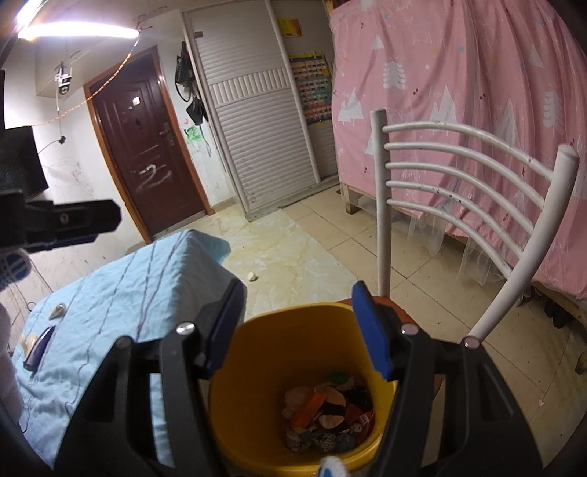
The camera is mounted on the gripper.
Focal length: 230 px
Question: What depth does the camera see the spot at pixel (116, 304) at in inches? Number only.
Answer: 8.3

Question: Can you see the light-blue striped cloth?
Answer: yes

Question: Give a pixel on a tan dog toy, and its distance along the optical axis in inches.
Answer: not in frame

Question: Give a pixel on the bin, and its distance along the optical axis in inches.
Answer: (294, 312), 11.9 in

